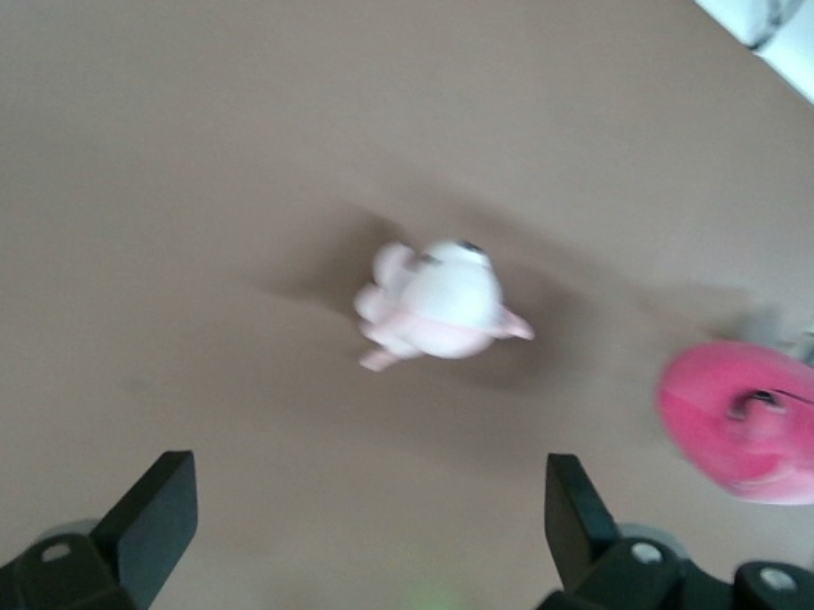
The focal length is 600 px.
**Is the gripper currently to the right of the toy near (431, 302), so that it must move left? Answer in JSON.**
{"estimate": false}

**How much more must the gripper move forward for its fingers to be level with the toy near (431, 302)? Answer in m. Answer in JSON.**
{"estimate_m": 0.380}

